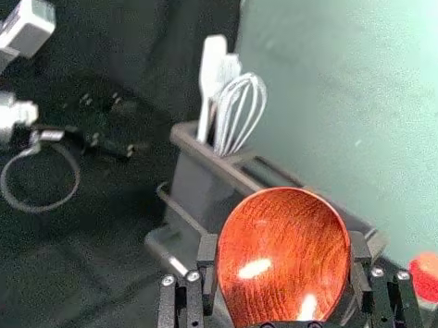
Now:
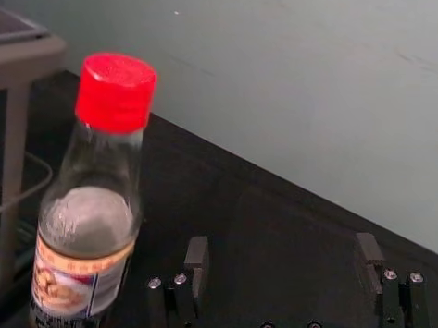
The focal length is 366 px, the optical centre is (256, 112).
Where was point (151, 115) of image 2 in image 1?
hidden
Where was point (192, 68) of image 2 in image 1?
[364, 189]
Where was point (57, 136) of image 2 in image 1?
hidden
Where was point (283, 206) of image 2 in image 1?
out of view
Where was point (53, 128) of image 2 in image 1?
hidden
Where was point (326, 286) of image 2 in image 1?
out of view
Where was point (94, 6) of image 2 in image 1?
[287, 131]
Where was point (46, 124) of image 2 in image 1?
hidden
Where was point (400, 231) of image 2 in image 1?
out of view
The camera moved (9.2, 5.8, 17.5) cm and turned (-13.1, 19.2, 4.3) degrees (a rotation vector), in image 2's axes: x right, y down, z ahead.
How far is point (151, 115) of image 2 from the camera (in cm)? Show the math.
Match in image 1: hidden, so can't triangulate
Estimated depth ≈ 44.0 cm
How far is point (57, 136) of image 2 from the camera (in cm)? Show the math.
Match in image 1: hidden, so can't triangulate
Estimated depth ≈ 36.3 cm
